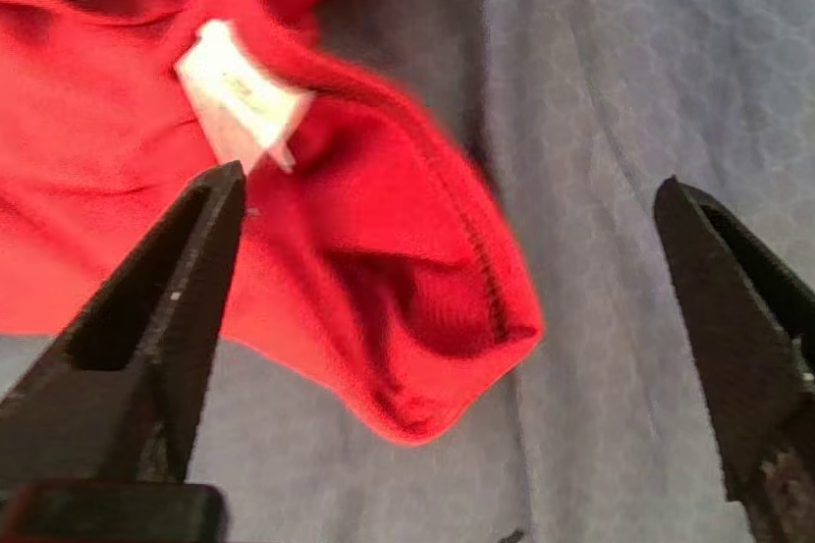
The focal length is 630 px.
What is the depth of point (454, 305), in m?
0.148
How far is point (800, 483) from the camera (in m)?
0.071
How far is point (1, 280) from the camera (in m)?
0.181
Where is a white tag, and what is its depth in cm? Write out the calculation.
Position in the image: (248, 107)
Edge pixels: (181, 57), (285, 142)
Apparent size = √((285 − 181)² + (142 − 57)²) = 134 px
True size ≈ 3.1 cm
Depth = focal length × true size ÷ apparent size = 630 × 3.1 ÷ 134 = 14.6 cm
